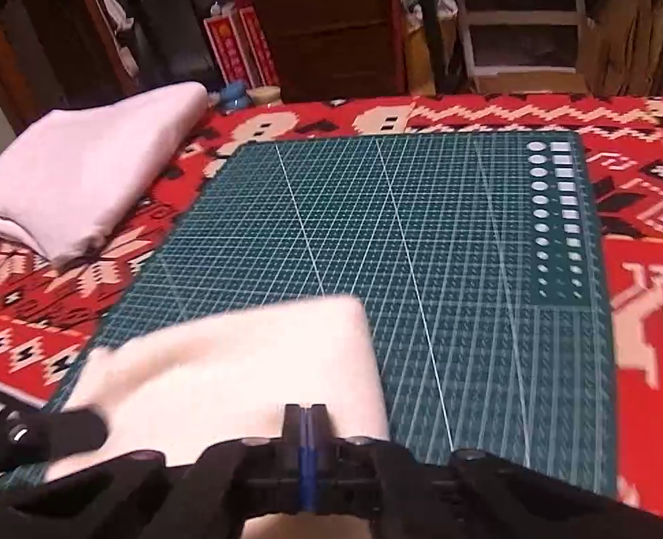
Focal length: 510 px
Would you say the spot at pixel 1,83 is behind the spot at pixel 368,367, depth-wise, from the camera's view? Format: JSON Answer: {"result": true}
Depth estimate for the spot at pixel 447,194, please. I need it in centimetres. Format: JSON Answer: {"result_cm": 34.1}
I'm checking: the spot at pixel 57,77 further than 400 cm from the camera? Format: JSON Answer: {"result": false}
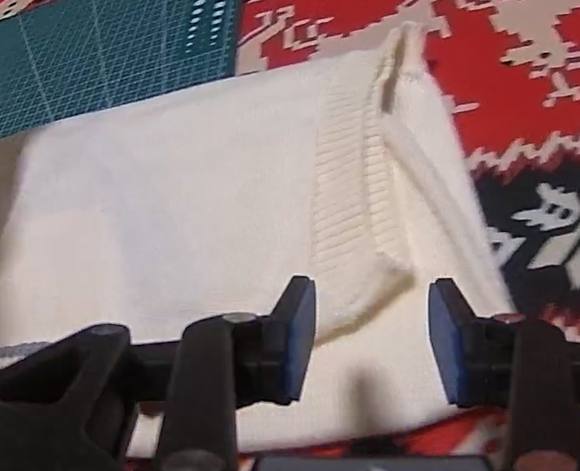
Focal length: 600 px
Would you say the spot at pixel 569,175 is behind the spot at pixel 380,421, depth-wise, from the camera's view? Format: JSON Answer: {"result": true}
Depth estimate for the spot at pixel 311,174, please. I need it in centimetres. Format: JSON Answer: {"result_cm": 28.0}
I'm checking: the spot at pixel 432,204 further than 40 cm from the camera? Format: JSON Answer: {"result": false}
